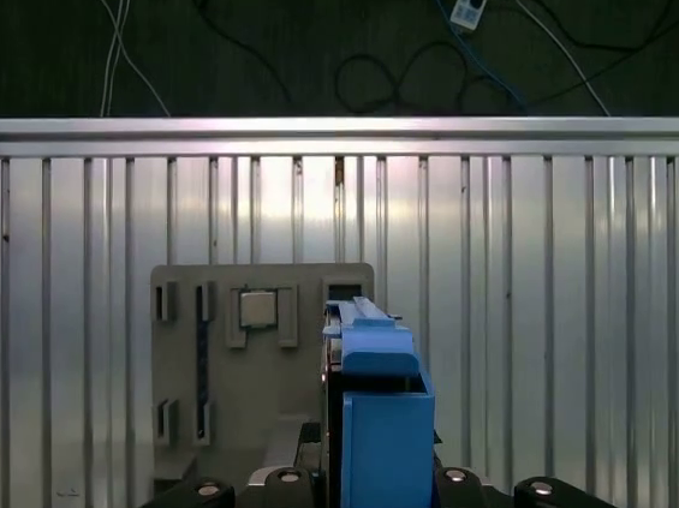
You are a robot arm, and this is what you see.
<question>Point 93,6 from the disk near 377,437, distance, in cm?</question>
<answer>About 155.9 cm.</answer>
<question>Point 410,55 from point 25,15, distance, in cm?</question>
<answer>About 107.0 cm.</answer>
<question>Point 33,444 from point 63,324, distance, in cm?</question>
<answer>About 11.8 cm.</answer>
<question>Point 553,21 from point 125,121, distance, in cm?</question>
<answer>About 128.2 cm.</answer>
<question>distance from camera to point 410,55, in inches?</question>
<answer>About 51.4 in.</answer>
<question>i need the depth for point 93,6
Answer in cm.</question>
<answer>About 130.3 cm.</answer>
